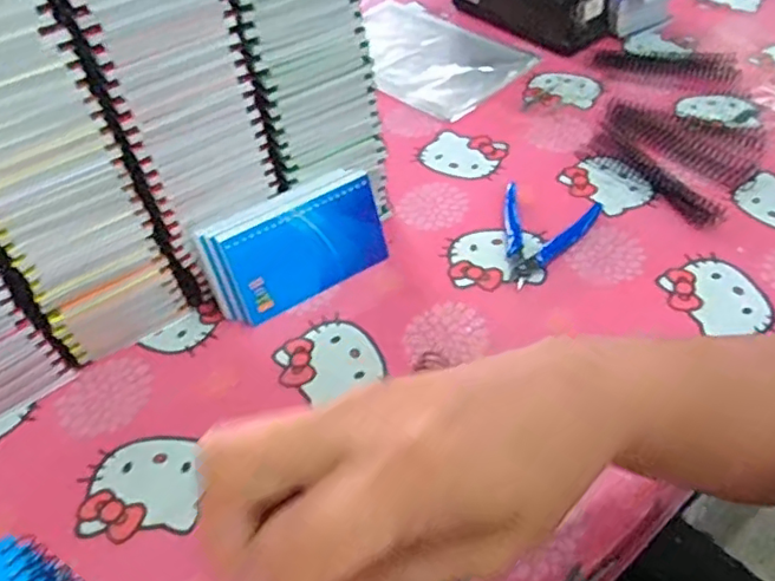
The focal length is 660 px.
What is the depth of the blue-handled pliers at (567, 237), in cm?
57.3
